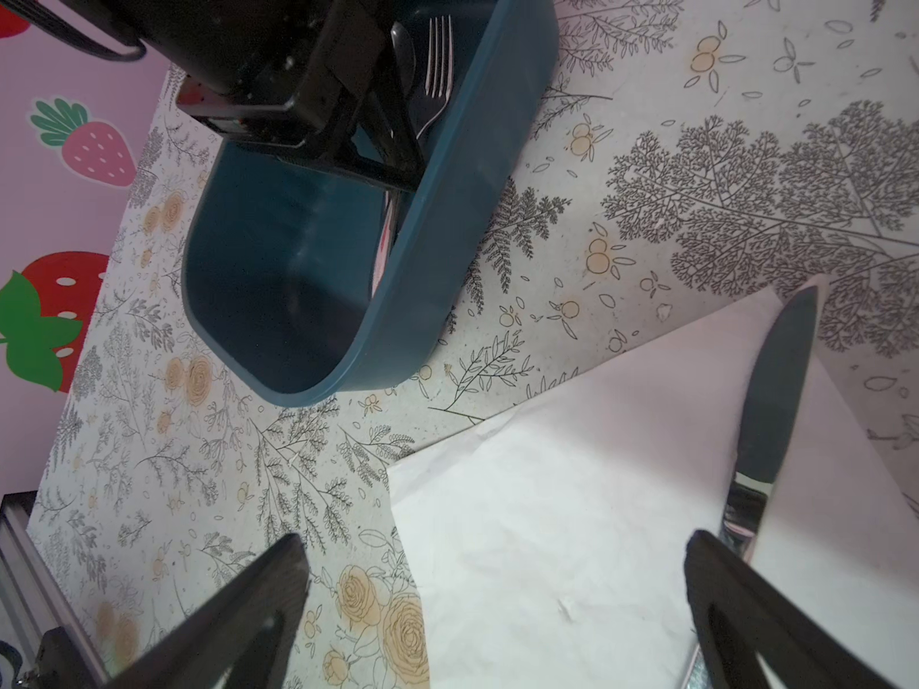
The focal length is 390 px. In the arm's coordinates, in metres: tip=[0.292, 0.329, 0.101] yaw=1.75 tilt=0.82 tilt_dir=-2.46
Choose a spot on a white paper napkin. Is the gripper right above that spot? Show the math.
White paper napkin: at (550, 510)
Going straight down, the gripper lands at: (581, 502)
Error right in the image: about -0.014 m
Error up in the image: about -0.004 m
Image right, in the arm's axes = (cos(yaw), sin(yaw)) = (cos(1.75), sin(1.75)) = (-0.178, 0.984)
Image up, in the arm's axes = (-sin(yaw), cos(yaw)) = (-0.984, -0.178)
Move = error right * image right + error up * image up = -0.014 * (-0.178, 0.984) + (-0.004) * (-0.984, -0.178) = (0.006, -0.013) m
Target = tip + move = (0.292, 0.329) + (0.006, -0.013) = (0.298, 0.316) m
Distance to move = sqrt(0.006^2 + (-0.013)^2) = 0.014 m
Lined up (within 0.02 m)? 0.014 < 0.02, so yes
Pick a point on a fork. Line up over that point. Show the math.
Fork: at (431, 101)
Going straight down, the gripper lands at: (581, 502)
Error right in the image: about -0.081 m
Error up in the image: about 0.218 m
Image right, in the arm's axes = (cos(yaw), sin(yaw)) = (cos(1.75), sin(1.75)) = (-0.178, 0.984)
Image up, in the arm's axes = (-sin(yaw), cos(yaw)) = (-0.984, -0.178)
Move = error right * image right + error up * image up = -0.081 * (-0.178, 0.984) + 0.218 * (-0.984, -0.178) = (-0.200, -0.119) m
Target = tip + move = (0.292, 0.329) + (-0.200, -0.119) = (0.092, 0.210) m
Distance to move = sqrt((-0.200)^2 + (-0.119)^2) = 0.233 m
Lined up already (within 0.02 m)? 0.233 >= 0.02, so no
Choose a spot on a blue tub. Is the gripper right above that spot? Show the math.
Blue tub: at (282, 312)
Going straight down, the gripper lands at: (581, 502)
Error right in the image: about -0.196 m
Error up in the image: about 0.104 m
Image right, in the arm's axes = (cos(yaw), sin(yaw)) = (cos(1.75), sin(1.75)) = (-0.178, 0.984)
Image up, in the arm's axes = (-sin(yaw), cos(yaw)) = (-0.984, -0.178)
Move = error right * image right + error up * image up = -0.196 * (-0.178, 0.984) + 0.104 * (-0.984, -0.178) = (-0.067, -0.211) m
Target = tip + move = (0.292, 0.329) + (-0.067, -0.211) = (0.225, 0.118) m
Distance to move = sqrt((-0.067)^2 + (-0.211)^2) = 0.221 m
Lined up (within 0.02 m)? 0.221 >= 0.02, so no
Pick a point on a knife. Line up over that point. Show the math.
Knife: at (776, 381)
Going straight down, the gripper lands at: (581, 502)
Error right in the image: about 0.076 m
Error up in the image: about 0.045 m
Image right, in the arm's axes = (cos(yaw), sin(yaw)) = (cos(1.75), sin(1.75)) = (-0.178, 0.984)
Image up, in the arm's axes = (-sin(yaw), cos(yaw)) = (-0.984, -0.178)
Move = error right * image right + error up * image up = 0.076 * (-0.178, 0.984) + 0.045 * (-0.984, -0.178) = (-0.058, 0.067) m
Target = tip + move = (0.292, 0.329) + (-0.058, 0.067) = (0.234, 0.396) m
Distance to move = sqrt((-0.058)^2 + 0.067^2) = 0.089 m
Lined up already (within 0.02 m)? 0.089 >= 0.02, so no
